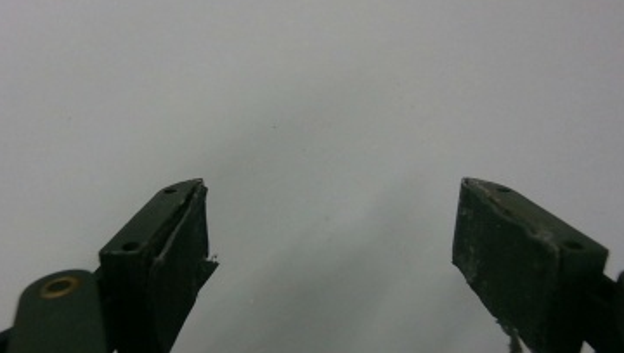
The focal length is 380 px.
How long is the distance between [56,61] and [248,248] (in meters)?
0.15

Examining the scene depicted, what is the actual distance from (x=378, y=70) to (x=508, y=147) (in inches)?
2.93

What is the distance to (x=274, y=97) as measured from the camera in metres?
0.19

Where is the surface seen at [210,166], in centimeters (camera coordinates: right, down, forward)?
(-4.9, -0.5, 18.1)

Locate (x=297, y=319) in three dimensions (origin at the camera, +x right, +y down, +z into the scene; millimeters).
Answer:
(-6, 62, 162)

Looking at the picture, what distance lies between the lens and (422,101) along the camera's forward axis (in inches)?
7.53

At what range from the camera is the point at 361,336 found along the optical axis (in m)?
0.16

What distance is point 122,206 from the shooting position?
175mm

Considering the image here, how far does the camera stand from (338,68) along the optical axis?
0.20 m

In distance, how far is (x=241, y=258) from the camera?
0.555 ft

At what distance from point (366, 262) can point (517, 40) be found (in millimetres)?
142

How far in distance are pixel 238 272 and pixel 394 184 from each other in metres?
0.08

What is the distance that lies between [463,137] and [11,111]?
0.23 m

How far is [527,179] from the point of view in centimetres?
18.0

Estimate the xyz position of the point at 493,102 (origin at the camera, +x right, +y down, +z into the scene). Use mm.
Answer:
(91, -37, 190)

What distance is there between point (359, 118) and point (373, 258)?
0.07 meters

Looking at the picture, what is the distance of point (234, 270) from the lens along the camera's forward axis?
168 millimetres

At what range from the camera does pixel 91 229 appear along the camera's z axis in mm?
172
